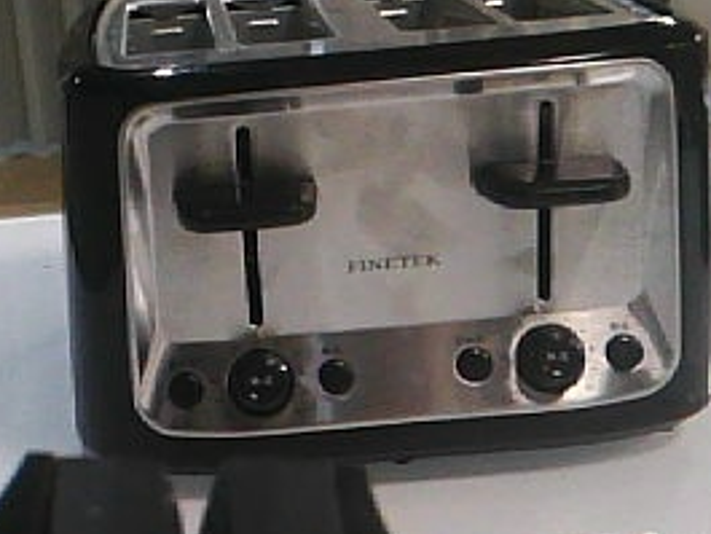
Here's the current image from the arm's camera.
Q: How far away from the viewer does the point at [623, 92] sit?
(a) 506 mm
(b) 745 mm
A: a
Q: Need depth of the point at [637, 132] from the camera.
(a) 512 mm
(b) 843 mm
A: a
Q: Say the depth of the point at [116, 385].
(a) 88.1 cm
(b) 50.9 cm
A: b
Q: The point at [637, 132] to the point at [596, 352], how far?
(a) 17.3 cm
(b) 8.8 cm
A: b
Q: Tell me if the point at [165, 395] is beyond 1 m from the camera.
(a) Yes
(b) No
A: b
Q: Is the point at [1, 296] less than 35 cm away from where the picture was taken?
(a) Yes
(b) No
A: b
